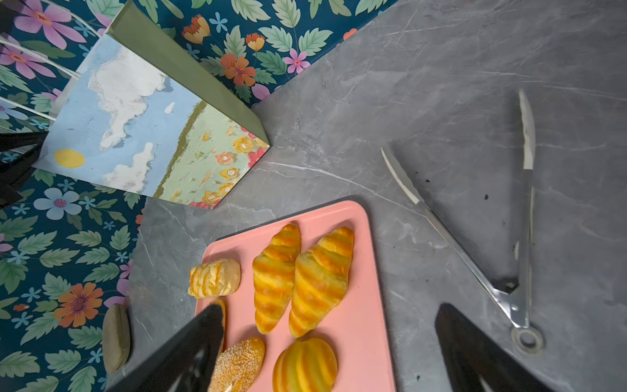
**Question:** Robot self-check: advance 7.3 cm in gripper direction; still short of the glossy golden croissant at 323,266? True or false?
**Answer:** true

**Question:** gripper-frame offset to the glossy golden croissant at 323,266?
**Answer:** left 0.3 cm, down 12.1 cm, forward 14.9 cm

